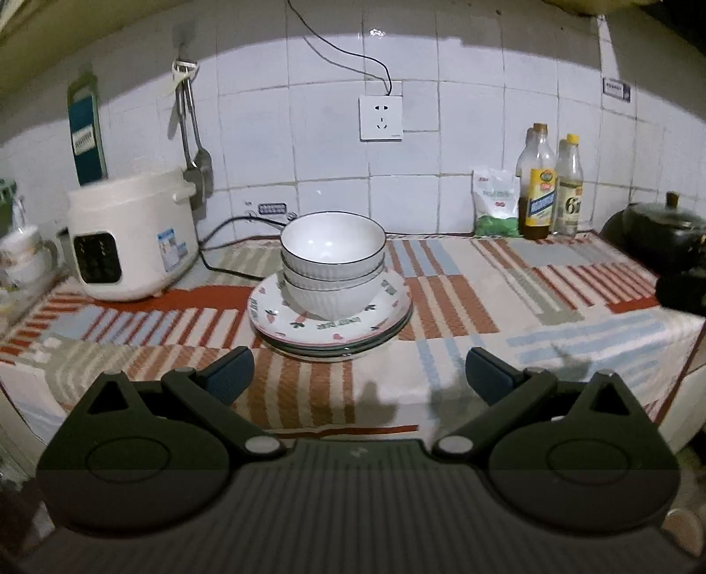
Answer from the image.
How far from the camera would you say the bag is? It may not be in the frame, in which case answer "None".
I'd say 665 mm.
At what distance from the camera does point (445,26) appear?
It's 523 mm away.
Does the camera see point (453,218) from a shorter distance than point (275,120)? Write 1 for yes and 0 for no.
0
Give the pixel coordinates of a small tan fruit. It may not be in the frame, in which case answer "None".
None
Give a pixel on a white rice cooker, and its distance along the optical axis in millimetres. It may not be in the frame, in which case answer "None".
(128,239), 425 mm
